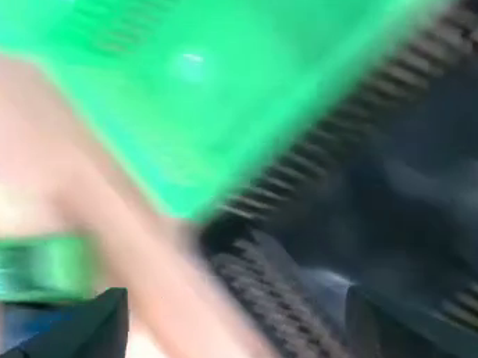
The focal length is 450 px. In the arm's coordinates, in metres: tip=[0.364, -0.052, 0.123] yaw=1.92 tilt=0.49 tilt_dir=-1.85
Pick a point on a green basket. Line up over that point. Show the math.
Green basket: at (200, 71)
Spot straight below the gripper: (325, 254)
Error right in the image ~ -0.064 m
Error up in the image ~ 0.093 m
Image right, in the arm's axes = (cos(yaw), sin(yaw)) = (cos(1.92), sin(1.92)) = (-0.342, 0.940)
Image up, in the arm's axes = (-sin(yaw), cos(yaw)) = (-0.940, -0.342)
Move = error right * image right + error up * image up = -0.064 * (-0.342, 0.940) + 0.093 * (-0.940, -0.342) = (-0.066, -0.092) m
Target = tip + move = (0.364, -0.052) + (-0.066, -0.092) = (0.298, -0.144) m
Length of the move = sqrt((-0.066)**2 + (-0.092)**2) = 0.113 m
Already lined up (within 0.02 m)? 0.113 >= 0.02, so no
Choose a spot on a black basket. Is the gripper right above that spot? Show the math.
Black basket: at (450, 200)
Spot straight below the gripper: (325, 254)
Error right in the image ~ 0.055 m
Error up in the image ~ 0.027 m
Image right, in the arm's axes = (cos(yaw), sin(yaw)) = (cos(1.92), sin(1.92)) = (-0.342, 0.940)
Image up, in the arm's axes = (-sin(yaw), cos(yaw)) = (-0.940, -0.342)
Move = error right * image right + error up * image up = 0.055 * (-0.342, 0.940) + 0.027 * (-0.940, -0.342) = (-0.044, 0.042) m
Target = tip + move = (0.364, -0.052) + (-0.044, 0.042) = (0.320, -0.010) m
Length of the move = sqrt((-0.044)**2 + 0.042**2) = 0.061 m
Lined up (within 0.02 m)? 0.061 >= 0.02, so no
